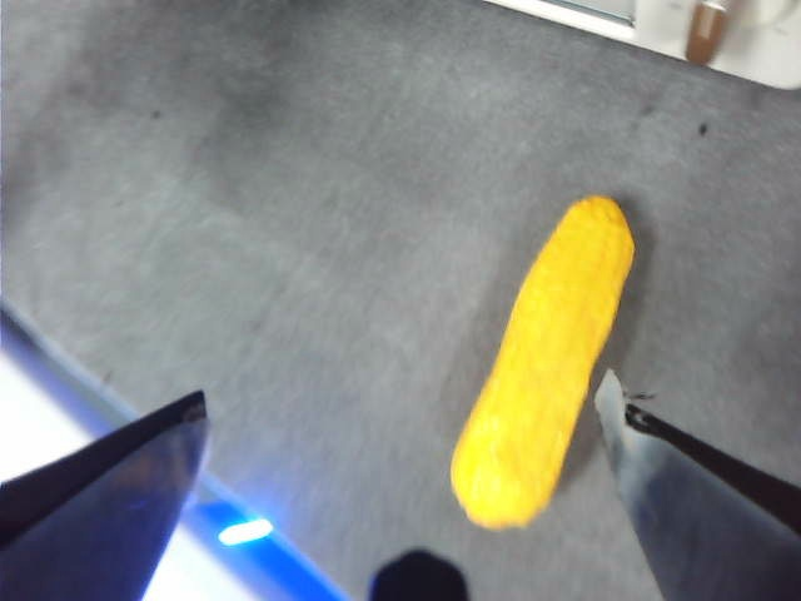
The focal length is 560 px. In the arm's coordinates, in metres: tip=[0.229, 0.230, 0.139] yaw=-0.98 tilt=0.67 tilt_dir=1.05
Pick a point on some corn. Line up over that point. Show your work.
Corn: pixel (546, 359)
Where the gripper would land: (484, 416)
Offset right in the image ≈ 0.024 m
Offset up in the image ≈ 0.021 m
Image right, in the arm's axes = (cos(yaw), sin(yaw)) = (cos(-0.98), sin(-0.98)) = (0.557, -0.830)
Image up, in the arm's axes = (-sin(yaw), cos(yaw)) = (0.830, 0.557)
Move = offset right · image right + offset up · image up = 0.024 · (0.557, -0.830) + 0.021 · (0.830, 0.557) = (0.031, -0.008) m
New position = tip + move = (0.229, 0.230) + (0.031, -0.008) = (0.260, 0.222) m
Distance to move = √(0.031² + (-0.008)²) = 0.032 m
Lined up before the move (within 0.02 m)? 0.032 ≥ 0.02, so no
